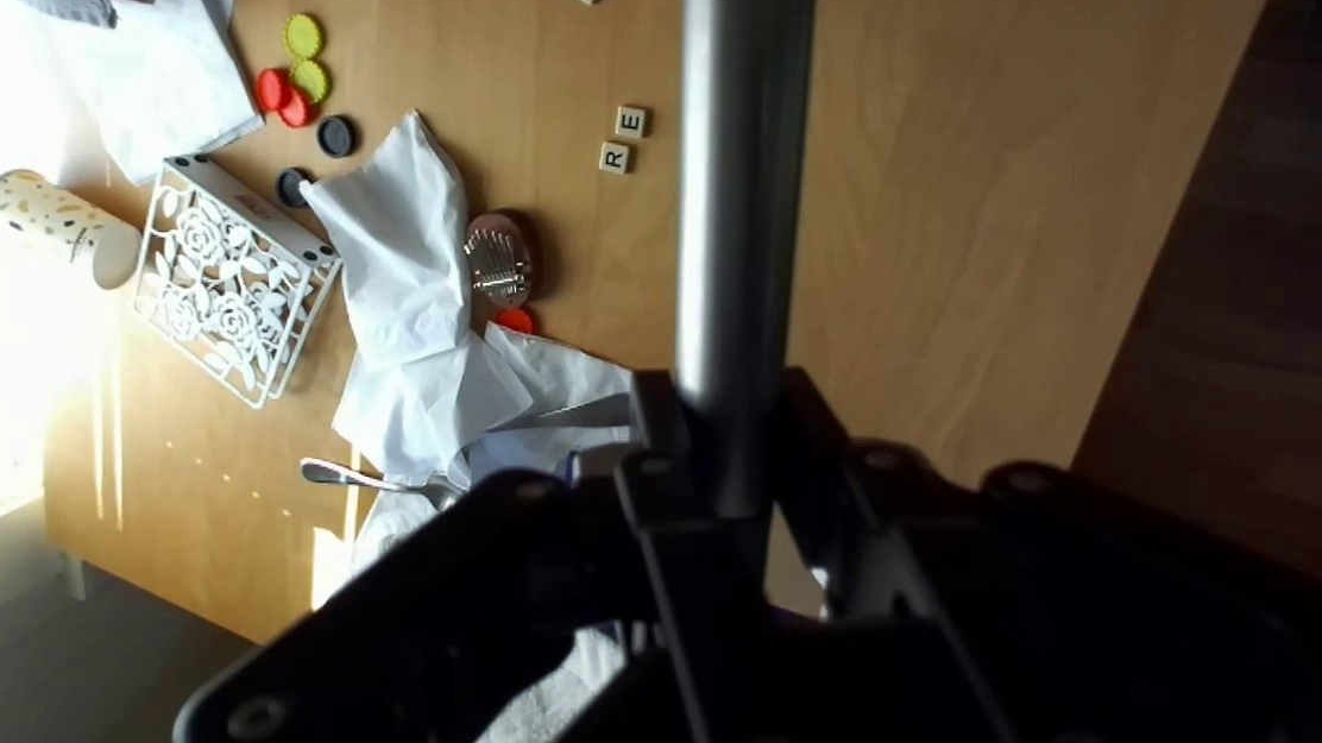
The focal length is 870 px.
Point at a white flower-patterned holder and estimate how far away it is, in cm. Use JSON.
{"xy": [241, 271], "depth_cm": 69.1}
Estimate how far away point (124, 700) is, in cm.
119.0
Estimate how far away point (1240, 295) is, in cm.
110.5
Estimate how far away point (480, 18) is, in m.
0.586
